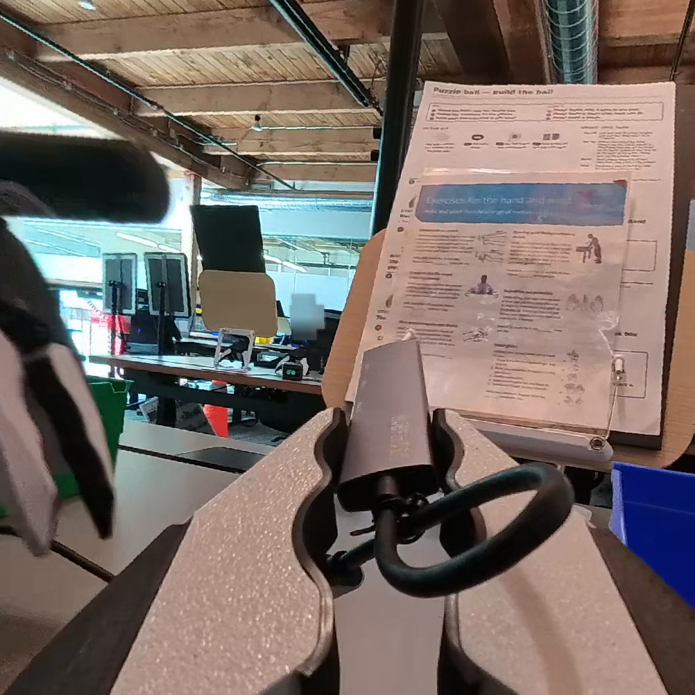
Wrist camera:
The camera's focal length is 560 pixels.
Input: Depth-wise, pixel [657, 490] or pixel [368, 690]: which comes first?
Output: pixel [368, 690]
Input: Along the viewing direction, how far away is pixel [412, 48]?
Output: 1022 millimetres
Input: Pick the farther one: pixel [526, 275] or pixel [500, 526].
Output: pixel [526, 275]
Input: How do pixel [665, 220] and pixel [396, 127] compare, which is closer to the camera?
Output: pixel [665, 220]
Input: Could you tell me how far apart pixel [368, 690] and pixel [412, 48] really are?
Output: 1005 millimetres
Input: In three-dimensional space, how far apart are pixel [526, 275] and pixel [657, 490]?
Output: 273 millimetres
